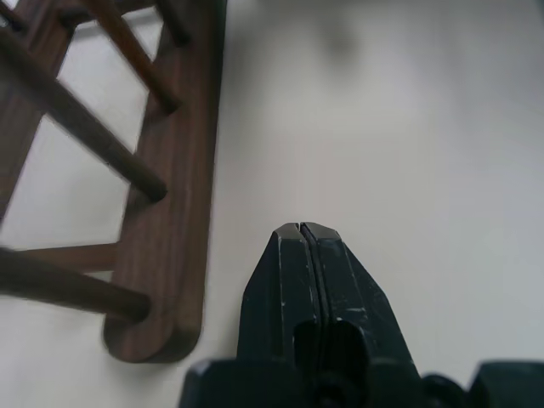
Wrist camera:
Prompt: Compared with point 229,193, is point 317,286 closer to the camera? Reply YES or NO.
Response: YES

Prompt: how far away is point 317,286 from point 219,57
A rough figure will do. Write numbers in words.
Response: five inches

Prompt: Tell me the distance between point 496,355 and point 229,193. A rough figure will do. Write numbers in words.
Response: four inches

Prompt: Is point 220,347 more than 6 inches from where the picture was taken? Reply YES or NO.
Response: NO

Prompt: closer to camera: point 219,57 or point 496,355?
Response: point 496,355

